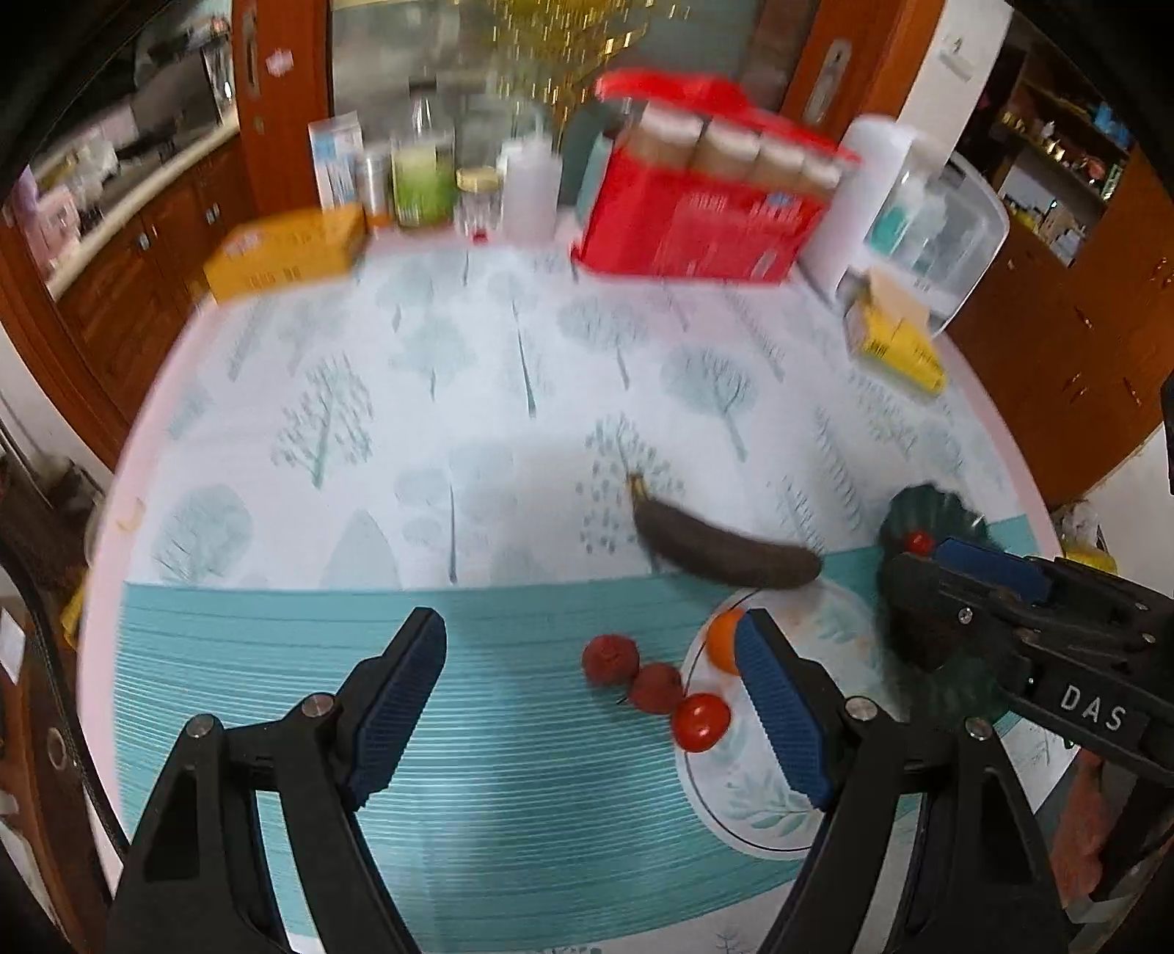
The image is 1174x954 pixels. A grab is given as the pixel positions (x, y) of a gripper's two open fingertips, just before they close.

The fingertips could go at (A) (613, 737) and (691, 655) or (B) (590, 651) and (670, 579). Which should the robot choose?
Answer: A

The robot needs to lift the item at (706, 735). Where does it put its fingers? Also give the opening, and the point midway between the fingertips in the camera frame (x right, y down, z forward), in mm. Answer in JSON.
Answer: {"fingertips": [[625, 727], [677, 660]], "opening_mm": 50, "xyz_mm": [38, 110, 236]}

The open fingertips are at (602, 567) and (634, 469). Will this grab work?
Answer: No

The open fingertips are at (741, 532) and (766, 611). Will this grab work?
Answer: Yes

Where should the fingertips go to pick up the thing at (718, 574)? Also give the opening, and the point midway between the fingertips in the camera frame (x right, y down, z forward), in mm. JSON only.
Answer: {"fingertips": [[709, 618], [740, 520]], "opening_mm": 77, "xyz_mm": [92, 45, 282]}

